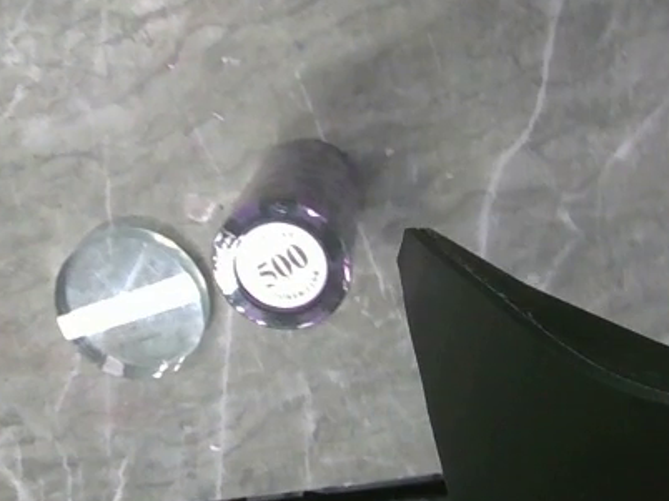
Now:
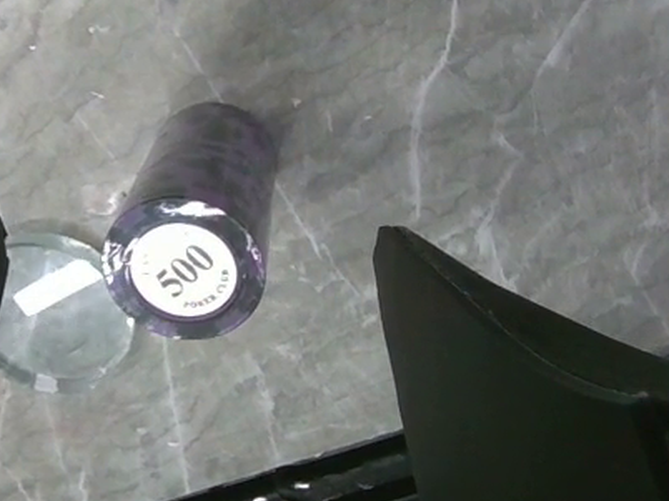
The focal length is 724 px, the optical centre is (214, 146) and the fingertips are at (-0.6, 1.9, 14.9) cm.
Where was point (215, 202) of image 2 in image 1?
[320, 211]
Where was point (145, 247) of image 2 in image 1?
[252, 239]
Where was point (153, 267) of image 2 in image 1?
[256, 258]
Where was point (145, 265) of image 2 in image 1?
[249, 255]
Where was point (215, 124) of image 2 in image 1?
[318, 155]
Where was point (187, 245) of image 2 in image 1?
[289, 244]
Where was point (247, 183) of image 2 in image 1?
[343, 206]
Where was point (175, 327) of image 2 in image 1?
[263, 314]
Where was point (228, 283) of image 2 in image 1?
[317, 283]
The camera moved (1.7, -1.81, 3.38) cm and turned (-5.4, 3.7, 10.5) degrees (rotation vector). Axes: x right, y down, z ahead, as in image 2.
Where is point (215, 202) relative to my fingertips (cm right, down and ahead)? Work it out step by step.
In image 1: (320, 211)
Lens distortion: small
Without the rotation = (320, 211) rotated by (5.4, -3.7, -10.5) degrees = (276, 127)
Disparity in y = 127 - 202 = -75 px
Pixels from centre = 127 - 146 = -19 px
Depth = (focal length × move down - pixels from centre × move ahead) / disparity = (724 × (-1.81) - (-19) × 3.38) / (-75) = (-1310.44 - (-64.22)) / (-75) = -1246.22 / (-75) = 16.6 cm
Right of the camera = (x - centre x) × depth / focal length = (215 - 214) × 16.6 / 724 = 0.0 cm
Down from the camera = (y - centre y) × depth / focal length = (202 - 146) × 16.6 / 724 = 1.3 cm
Offset = (right, down, depth) - fingertips = (0.0, 1.3, 16.6) - (-0.6, 1.9, 14.9) = (0.6, -0.6, 1.7) cm
Between the fingers? no
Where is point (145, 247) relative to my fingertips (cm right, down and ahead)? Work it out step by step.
In image 1: (252, 239)
Lens distortion: small
Without the rotation = (252, 239) rotated by (5.4, -3.7, -10.5) degrees = (215, 166)
Disparity in y = 166 - 247 = -81 px
Pixels from centre = 166 - 146 = 20 px
Depth = (focal length × move down - pixels from centre × move ahead) / disparity = (724 × (-1.81) - 20 × 3.38) / (-81) = (-1310.44 - 67.6) / (-81) = -1378.04 / (-81) = 17.0 cm
Right of the camera = (x - centre x) × depth / focal length = (145 - 214) × 17.0 / 724 = -1.6 cm
Down from the camera = (y - centre y) × depth / focal length = (247 - 146) × 17.0 / 724 = 2.4 cm
Offset = (right, down, depth) - fingertips = (-1.6, 2.4, 17.0) - (-0.6, 1.9, 14.9) = (-1.0, 0.5, 2.1) cm
Between the fingers? no
